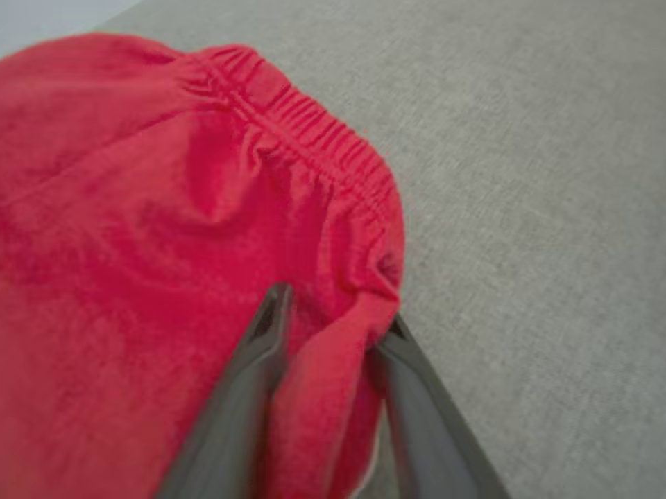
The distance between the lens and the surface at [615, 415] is 0.093 m.
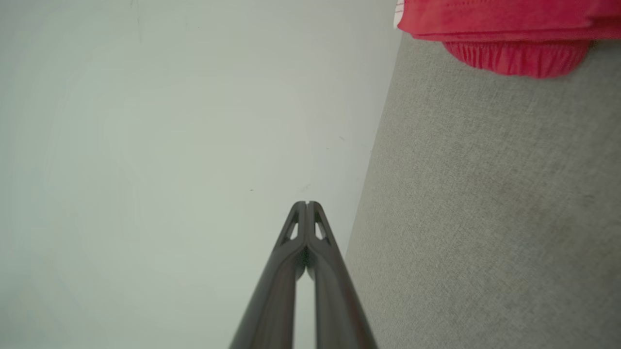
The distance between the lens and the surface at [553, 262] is 0.121 m.
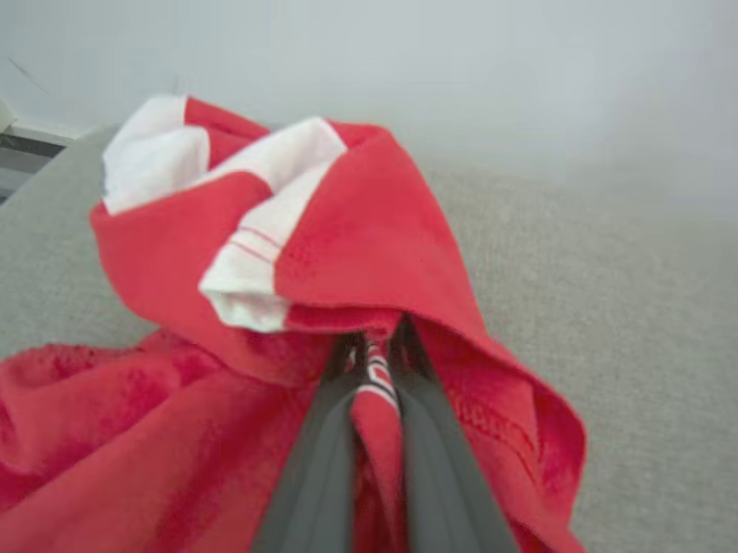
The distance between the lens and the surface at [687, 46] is 0.287 m.
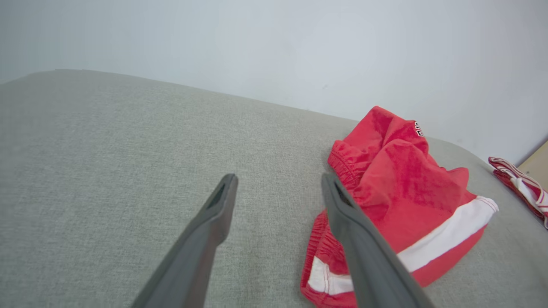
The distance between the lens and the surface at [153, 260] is 0.143 m.
